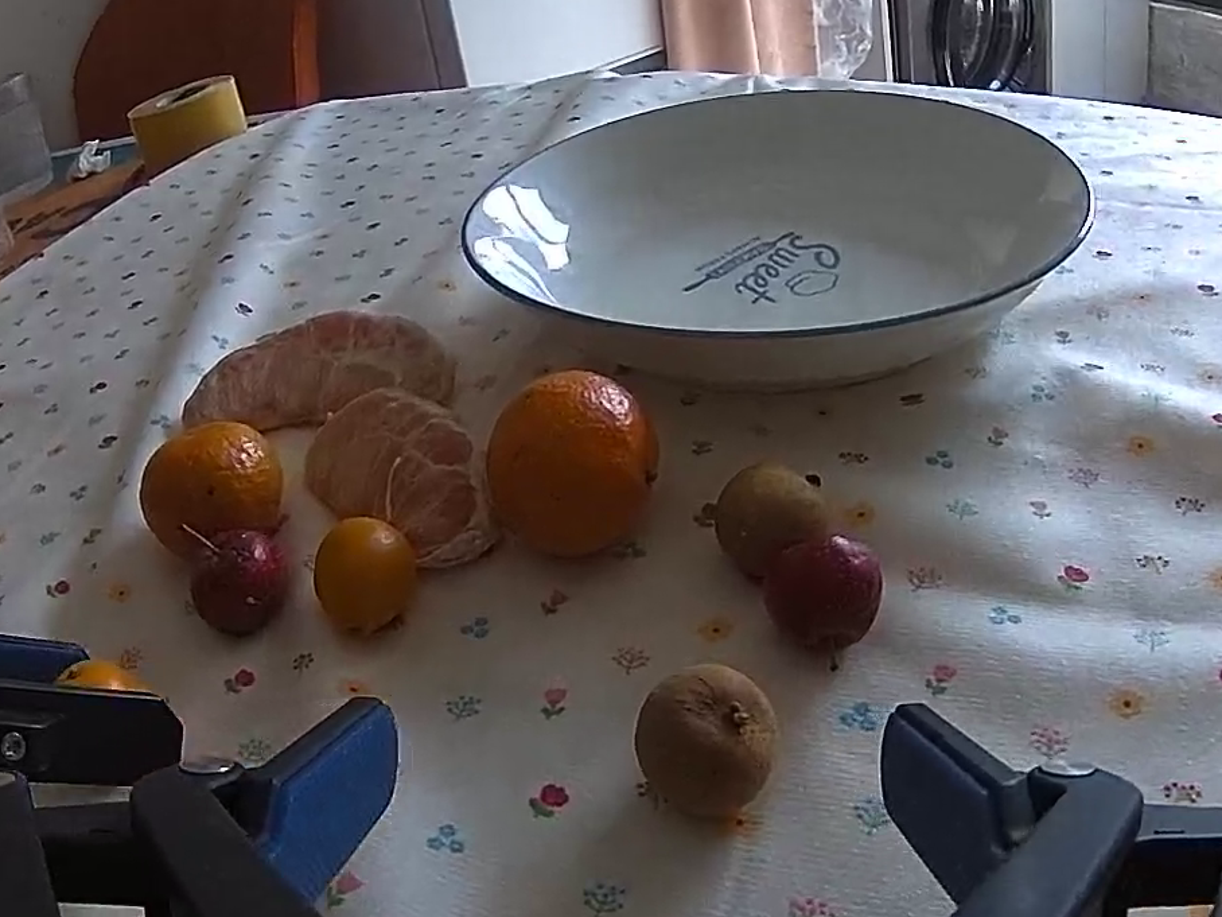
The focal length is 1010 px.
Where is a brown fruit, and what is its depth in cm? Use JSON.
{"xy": [708, 730], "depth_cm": 16.9}
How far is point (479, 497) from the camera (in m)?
0.245
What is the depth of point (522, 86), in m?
0.623
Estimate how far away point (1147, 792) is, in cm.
16.4
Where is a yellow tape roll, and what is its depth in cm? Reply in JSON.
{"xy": [191, 116], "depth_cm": 59.7}
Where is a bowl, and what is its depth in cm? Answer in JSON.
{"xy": [767, 239], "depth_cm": 36.0}
